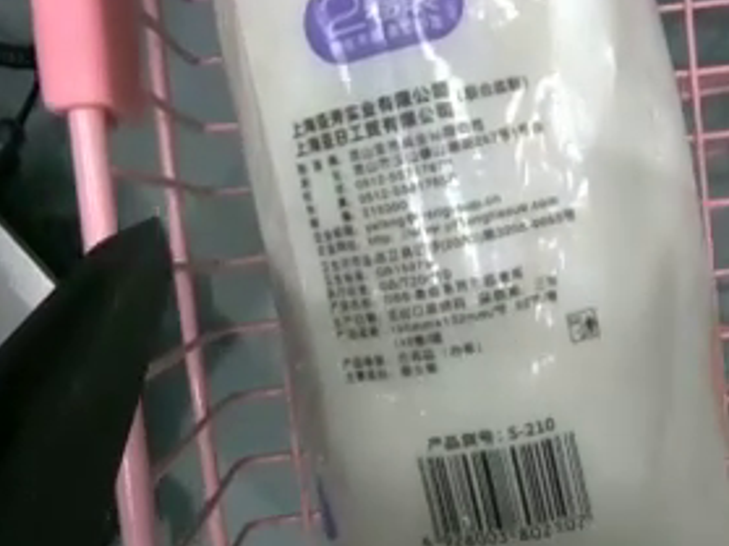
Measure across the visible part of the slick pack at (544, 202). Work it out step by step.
Physical size ≈ 7.8 cm
Opposite edges: (273, 264), (691, 170)
Size in pixels = √((691 - 273)² + (264 - 170)²) = 428 px
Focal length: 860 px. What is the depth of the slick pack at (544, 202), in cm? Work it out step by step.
Depth = focal length · physical size / size in pixels = 860 · 7.8 / 428 = 15.7 cm
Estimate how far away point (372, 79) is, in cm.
14.3
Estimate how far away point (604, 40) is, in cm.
14.5
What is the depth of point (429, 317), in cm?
14.4
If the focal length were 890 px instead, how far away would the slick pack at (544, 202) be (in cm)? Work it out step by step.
Depth = focal length · physical size / size in pixels = 890 · 7.8 / 428 = 16.2 cm
